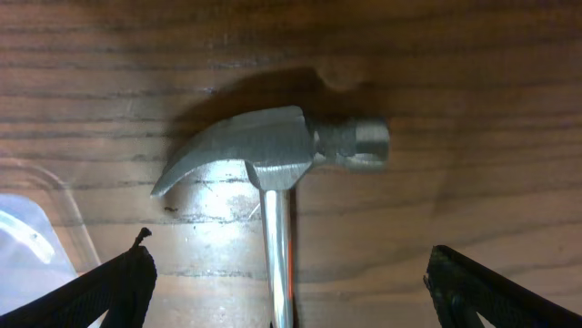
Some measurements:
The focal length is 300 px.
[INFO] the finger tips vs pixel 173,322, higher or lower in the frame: higher
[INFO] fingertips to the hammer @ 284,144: 1.7 inches
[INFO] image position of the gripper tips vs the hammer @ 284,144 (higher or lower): lower
